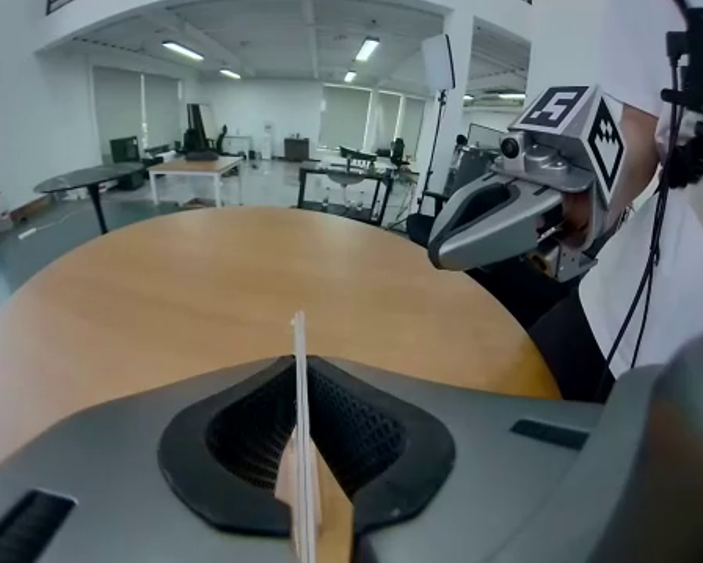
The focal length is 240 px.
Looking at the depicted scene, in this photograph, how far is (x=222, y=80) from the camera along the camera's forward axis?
3.862 meters

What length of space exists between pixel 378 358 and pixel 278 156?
614.1cm

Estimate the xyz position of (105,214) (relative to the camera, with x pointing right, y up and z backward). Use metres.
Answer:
(-2.997, 0.749, -1.870)

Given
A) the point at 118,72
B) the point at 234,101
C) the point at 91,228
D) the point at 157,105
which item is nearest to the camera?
the point at 91,228

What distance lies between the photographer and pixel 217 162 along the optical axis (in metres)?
2.365

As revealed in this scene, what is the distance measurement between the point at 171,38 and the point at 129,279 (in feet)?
14.224

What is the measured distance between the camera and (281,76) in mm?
4078

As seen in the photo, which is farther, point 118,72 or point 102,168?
point 118,72

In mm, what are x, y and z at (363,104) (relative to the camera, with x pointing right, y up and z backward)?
(478, 4251, -4880)

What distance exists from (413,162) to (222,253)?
6.662m

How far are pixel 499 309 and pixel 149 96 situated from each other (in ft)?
20.187

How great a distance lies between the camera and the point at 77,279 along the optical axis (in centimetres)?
24.9

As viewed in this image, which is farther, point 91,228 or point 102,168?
point 91,228

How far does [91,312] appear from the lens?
8.92 inches

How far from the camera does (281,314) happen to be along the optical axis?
13.71 inches

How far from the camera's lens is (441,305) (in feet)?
1.473

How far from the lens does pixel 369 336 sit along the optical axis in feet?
1.171

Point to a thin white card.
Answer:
(297, 416)
